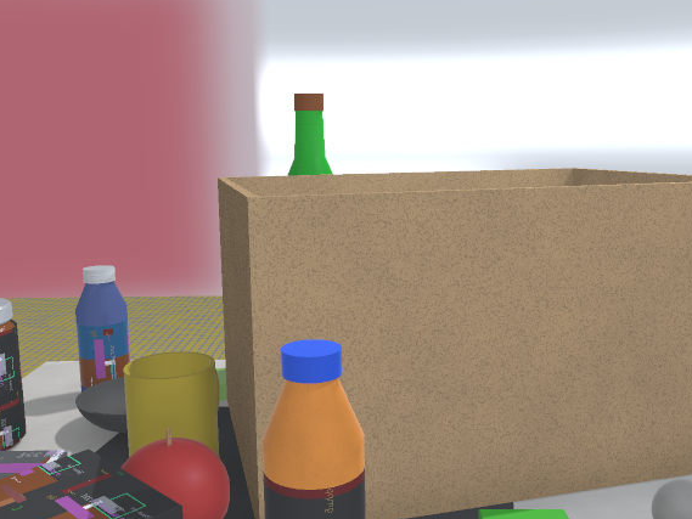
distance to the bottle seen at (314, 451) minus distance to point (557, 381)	-6 inches
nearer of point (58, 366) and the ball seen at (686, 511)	the ball seen at (686, 511)
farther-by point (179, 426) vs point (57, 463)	3 inches
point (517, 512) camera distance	15 inches
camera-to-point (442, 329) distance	18 inches
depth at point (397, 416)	18 inches
